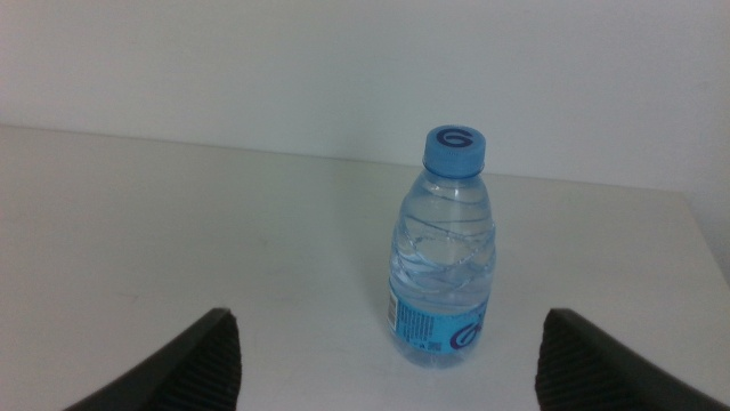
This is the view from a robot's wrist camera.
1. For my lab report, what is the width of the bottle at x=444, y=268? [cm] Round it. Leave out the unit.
6
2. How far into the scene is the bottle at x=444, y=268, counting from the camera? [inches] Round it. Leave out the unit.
11
